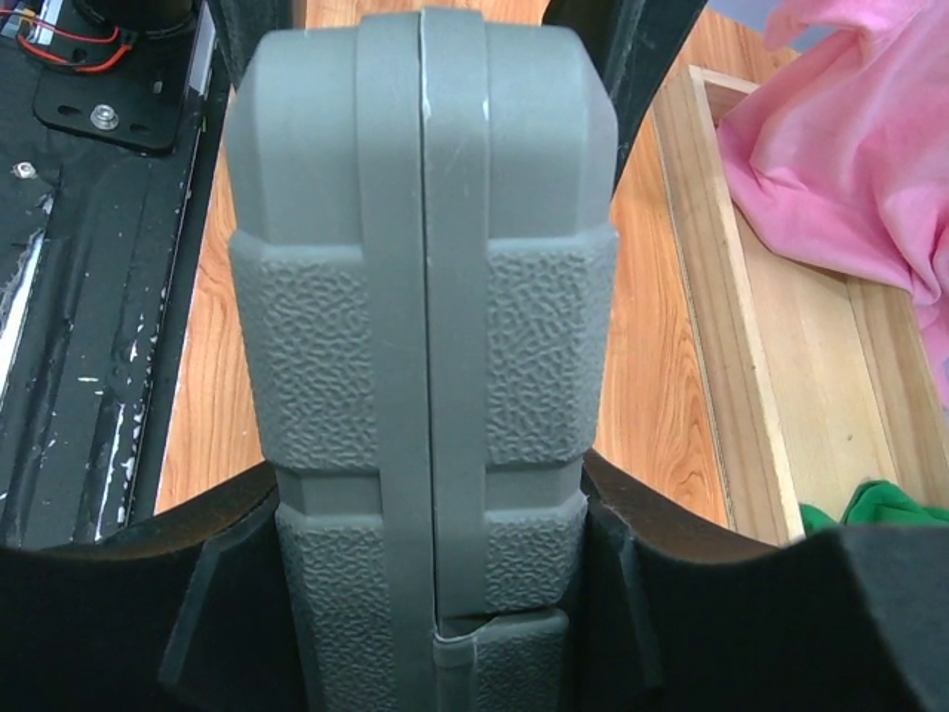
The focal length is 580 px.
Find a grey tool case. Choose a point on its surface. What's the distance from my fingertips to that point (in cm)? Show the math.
Where the fingertips would meet: pixel (445, 428), depth ≈ 14.9 cm
Grey tool case: pixel (423, 245), depth ≈ 6.8 cm
Forward = object depth - fingertip depth = 6.8 - 14.9 = -8.1 cm
Right of the fingertips ≈ 0.1 cm
Down from the fingertips ≈ -3.2 cm
Distance = sqrt(forward^2 + right^2 + down^2) = sqrt((-8.1)^2 + 0.1^2 + (-3.2)^2) = 8.7 cm
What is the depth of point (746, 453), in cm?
43.5
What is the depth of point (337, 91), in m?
0.064
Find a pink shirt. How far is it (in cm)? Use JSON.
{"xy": [835, 152], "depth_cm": 48.5}
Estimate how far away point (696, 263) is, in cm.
48.6
